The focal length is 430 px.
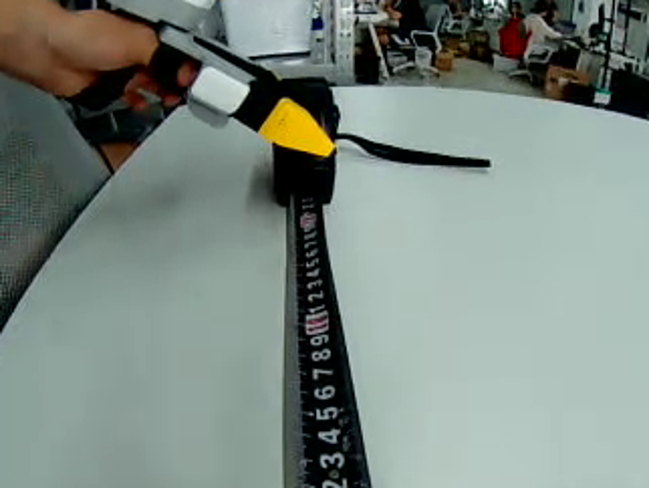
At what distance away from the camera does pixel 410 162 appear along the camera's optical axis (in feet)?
1.223

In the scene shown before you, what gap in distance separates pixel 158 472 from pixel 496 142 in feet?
1.433

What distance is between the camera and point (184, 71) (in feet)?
0.775

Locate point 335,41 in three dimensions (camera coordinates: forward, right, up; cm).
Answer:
(103.5, 2.2, 53.9)

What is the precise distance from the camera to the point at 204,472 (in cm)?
13.8

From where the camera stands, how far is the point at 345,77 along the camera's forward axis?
1.074 metres

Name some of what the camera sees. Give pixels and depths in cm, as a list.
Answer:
- blade (323,376): 16.2 cm

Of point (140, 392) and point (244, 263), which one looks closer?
point (140, 392)

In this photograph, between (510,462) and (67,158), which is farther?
(67,158)

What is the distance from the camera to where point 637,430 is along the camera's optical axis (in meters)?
0.138

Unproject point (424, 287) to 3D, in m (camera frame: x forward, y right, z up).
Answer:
(0.226, 0.054, -0.023)

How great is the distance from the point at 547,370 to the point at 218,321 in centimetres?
16.3

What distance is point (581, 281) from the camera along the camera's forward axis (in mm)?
228

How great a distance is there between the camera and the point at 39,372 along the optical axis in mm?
183

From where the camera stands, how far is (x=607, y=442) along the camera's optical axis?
136 mm

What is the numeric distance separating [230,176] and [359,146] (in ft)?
0.407

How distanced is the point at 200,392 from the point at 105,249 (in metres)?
0.162

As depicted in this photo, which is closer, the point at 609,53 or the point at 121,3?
the point at 121,3
